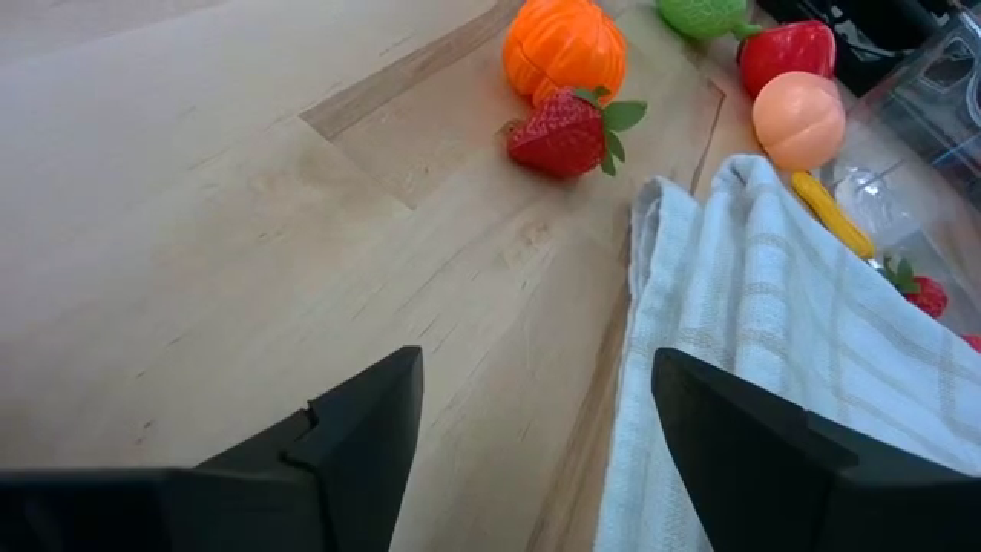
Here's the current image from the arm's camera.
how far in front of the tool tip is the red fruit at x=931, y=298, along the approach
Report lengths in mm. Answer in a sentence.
Counting only the direction the gripper points, the red fruit at x=931, y=298 is ahead of the jaw tips by 144 mm.
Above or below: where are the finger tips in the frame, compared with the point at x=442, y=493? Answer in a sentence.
In the frame, the finger tips are above the point at x=442, y=493.
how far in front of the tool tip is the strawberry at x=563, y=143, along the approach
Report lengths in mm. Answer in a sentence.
Counting only the direction the gripper points, the strawberry at x=563, y=143 is ahead of the jaw tips by 85 mm.
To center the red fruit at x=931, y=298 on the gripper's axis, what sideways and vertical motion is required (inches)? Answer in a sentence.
In the gripper's frame, pointing the fingers straight at the red fruit at x=931, y=298 calls for a shift of 8.6 in right and 1.6 in down.
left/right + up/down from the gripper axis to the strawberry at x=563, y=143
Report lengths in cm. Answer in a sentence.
The sideways and vertical offset from the gripper's axis to the strawberry at x=563, y=143 is 1.4 cm right and 4.1 cm up.
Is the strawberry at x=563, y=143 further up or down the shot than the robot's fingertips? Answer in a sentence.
In the shot, the strawberry at x=563, y=143 appears further up.
